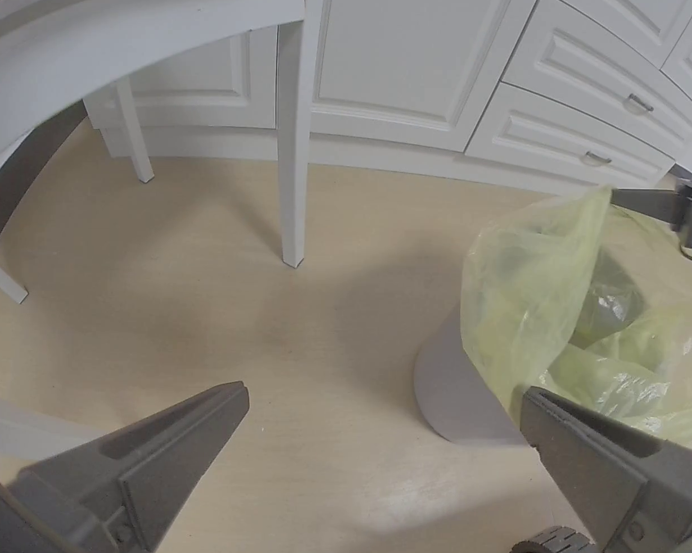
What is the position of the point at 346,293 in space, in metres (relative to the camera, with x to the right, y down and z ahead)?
(0.001, 0.026, 0.455)

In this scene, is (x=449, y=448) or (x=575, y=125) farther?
(x=575, y=125)

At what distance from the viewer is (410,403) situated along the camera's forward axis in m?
0.38

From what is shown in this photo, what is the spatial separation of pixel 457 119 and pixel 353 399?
1.751 ft

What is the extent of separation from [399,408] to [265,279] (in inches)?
10.66

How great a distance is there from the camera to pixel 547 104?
447 millimetres

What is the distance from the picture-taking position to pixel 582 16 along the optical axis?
0.918 feet

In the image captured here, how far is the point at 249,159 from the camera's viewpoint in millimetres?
581

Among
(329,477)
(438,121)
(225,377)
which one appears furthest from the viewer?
(438,121)

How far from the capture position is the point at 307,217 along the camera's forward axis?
0.52 metres

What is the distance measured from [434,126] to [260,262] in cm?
42.3

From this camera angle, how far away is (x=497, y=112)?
1.567ft

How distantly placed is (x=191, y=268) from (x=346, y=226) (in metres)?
0.27

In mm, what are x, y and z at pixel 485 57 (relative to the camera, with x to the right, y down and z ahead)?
(236, -379, 383)

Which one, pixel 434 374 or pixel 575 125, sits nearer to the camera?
pixel 434 374

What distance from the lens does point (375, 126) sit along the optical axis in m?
0.52

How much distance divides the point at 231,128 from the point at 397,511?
67.1cm

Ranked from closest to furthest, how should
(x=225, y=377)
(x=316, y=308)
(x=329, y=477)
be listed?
(x=329, y=477)
(x=225, y=377)
(x=316, y=308)

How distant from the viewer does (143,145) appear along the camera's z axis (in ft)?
1.50

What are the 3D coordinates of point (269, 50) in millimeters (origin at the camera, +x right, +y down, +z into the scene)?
(-132, -356, 380)

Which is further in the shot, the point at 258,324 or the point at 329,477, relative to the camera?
the point at 258,324

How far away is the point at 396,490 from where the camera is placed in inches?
12.42

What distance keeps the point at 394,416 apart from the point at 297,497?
6.22 inches
